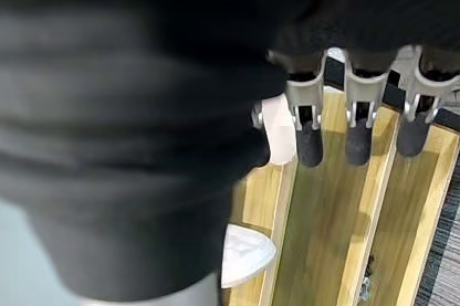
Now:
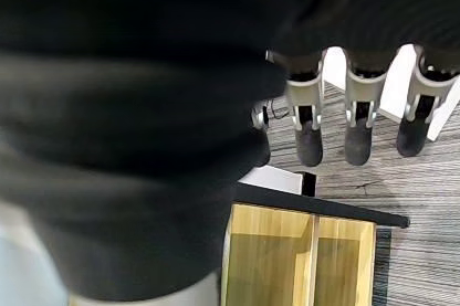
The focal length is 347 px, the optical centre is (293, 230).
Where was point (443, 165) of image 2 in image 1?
out of view
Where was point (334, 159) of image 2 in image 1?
hidden
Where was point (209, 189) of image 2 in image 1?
on the gripper
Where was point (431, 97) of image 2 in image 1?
on the gripper
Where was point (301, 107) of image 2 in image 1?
on the gripper
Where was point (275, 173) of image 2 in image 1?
hidden
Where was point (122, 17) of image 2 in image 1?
on the gripper
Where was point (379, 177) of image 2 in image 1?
out of view
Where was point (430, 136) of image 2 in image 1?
out of view
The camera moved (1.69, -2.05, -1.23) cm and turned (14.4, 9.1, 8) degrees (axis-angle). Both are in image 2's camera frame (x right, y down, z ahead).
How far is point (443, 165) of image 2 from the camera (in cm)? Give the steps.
In image 1: out of view, so can't triangulate
Estimated depth ~ 70.7 cm
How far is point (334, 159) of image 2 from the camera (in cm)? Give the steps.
In image 1: hidden, so can't triangulate
Estimated depth ~ 89.9 cm
